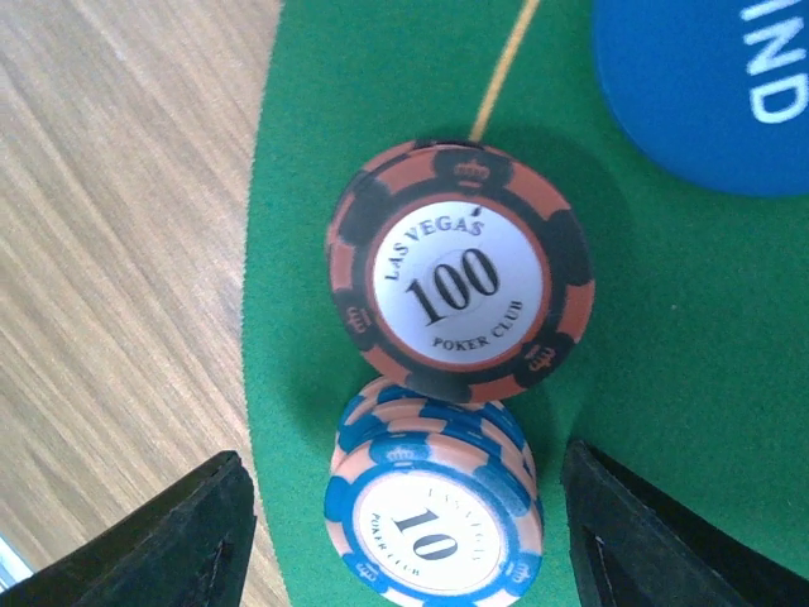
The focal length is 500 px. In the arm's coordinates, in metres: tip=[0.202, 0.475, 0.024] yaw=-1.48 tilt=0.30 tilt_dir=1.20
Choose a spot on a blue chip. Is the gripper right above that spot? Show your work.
Blue chip: pixel (703, 79)
Where the gripper would land: (409, 475)
Gap right in the picture: about 0.040 m
Gap up in the picture: about 0.070 m
Picture right, in the arm's axes = (cos(yaw), sin(yaw)) = (cos(-1.48), sin(-1.48)) = (0.091, -0.996)
Picture up, in the arm's axes = (-sin(yaw), cos(yaw)) = (0.996, 0.091)
Move = gap right * picture right + gap up * picture up = 0.040 * (0.091, -0.996) + 0.070 * (0.996, 0.091) = (0.073, -0.033) m
Goal = tip + move = (0.202, 0.475) + (0.073, -0.033) = (0.275, 0.442) m
Distance to move = sqrt(0.073^2 + (-0.033)^2) = 0.080 m
Lined up (within 0.02 m)? 0.080 >= 0.02, so no
